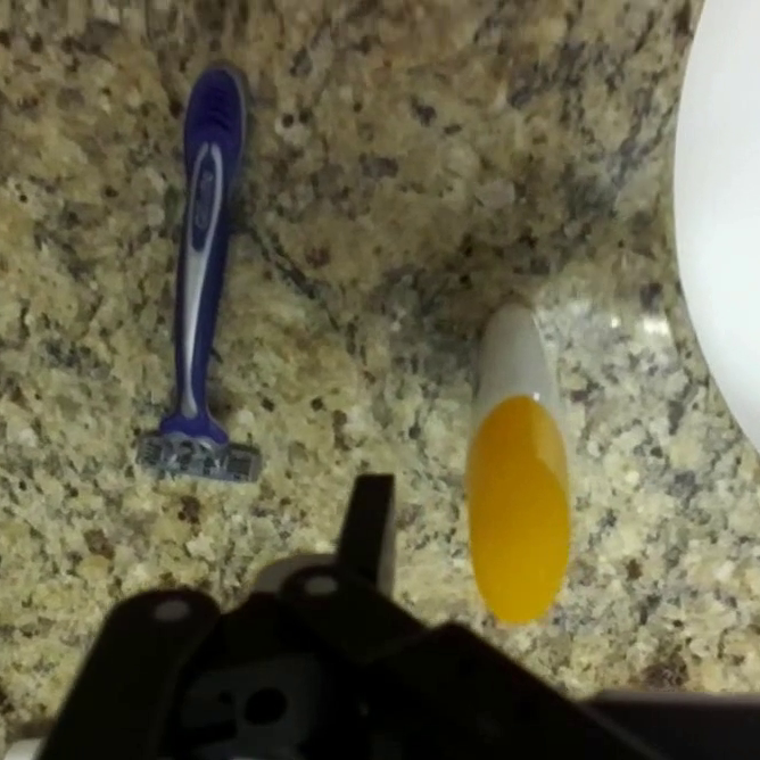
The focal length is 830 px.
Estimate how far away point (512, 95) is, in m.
0.238
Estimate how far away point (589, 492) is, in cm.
28.0
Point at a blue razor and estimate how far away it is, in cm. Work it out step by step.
Pixel: (189, 451)
Endpoints: (187, 105), (200, 475)
Size in the image = sqrt((200 - 187)^2 + (475 - 105)^2) = 370 px
Actual size: about 11.4 cm
Distance = focal length * actual size / size in the image = 830 * 11.4 / 370 = 25.6 cm
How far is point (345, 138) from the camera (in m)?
0.244
